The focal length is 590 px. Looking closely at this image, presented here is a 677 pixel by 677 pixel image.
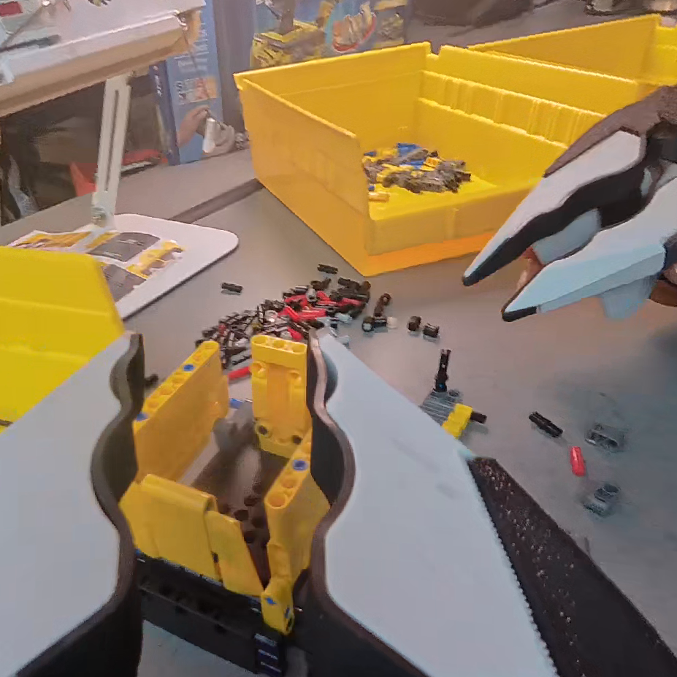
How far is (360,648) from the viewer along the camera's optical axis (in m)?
0.07

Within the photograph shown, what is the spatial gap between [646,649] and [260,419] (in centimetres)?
19.2

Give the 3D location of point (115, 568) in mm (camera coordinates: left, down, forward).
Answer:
(29, 30, 69)

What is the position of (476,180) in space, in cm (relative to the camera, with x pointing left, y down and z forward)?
(-12.3, -14.5, 61.5)

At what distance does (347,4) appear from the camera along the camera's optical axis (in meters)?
0.74

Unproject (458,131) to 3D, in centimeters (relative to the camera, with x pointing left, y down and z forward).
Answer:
(-10.9, -19.9, 63.7)

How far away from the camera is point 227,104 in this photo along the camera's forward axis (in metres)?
0.71

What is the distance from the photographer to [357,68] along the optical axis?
644 mm

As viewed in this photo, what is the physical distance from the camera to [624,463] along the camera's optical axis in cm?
29.0

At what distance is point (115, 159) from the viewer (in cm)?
48.8

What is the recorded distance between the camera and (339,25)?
0.74 metres

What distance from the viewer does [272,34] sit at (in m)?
0.70

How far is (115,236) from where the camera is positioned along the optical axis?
498 millimetres
